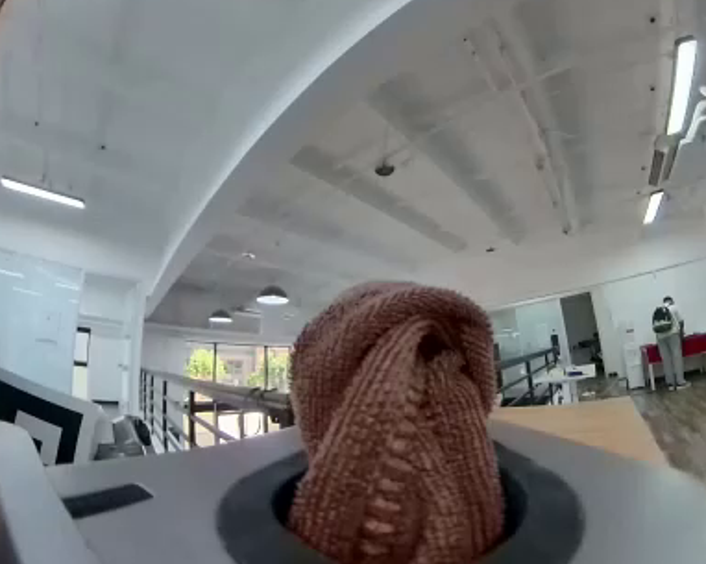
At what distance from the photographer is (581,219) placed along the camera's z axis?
465.6 cm

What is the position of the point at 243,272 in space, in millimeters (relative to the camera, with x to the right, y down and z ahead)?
(-3160, -252, 7966)

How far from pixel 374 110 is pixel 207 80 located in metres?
1.895

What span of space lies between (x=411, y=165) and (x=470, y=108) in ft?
4.508

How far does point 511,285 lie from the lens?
6.491m

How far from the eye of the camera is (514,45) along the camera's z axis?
5.790 feet

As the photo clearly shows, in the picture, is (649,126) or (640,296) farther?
(640,296)

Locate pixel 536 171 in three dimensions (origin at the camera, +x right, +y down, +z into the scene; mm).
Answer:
(2836, -1768, 3594)

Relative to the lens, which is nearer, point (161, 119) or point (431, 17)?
point (431, 17)

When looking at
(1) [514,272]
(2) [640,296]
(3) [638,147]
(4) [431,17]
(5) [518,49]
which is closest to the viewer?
(4) [431,17]

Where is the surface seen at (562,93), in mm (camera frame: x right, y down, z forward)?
(2163, -2055, 2099)

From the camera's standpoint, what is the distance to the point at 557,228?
542.6 centimetres

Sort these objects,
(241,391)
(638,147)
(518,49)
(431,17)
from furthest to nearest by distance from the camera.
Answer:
1. (638,147)
2. (518,49)
3. (241,391)
4. (431,17)

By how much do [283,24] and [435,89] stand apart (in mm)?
1656

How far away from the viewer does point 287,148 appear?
59.74 inches

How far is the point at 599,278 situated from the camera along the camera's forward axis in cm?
475.7

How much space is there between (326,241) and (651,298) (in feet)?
23.827

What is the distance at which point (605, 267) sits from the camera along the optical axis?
466.5 centimetres

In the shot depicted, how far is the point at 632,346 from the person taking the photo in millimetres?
3802

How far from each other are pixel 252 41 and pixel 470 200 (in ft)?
13.567

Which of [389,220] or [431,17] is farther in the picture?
[389,220]

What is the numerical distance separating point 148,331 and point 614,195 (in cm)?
1199.4

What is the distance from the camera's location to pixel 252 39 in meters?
2.168
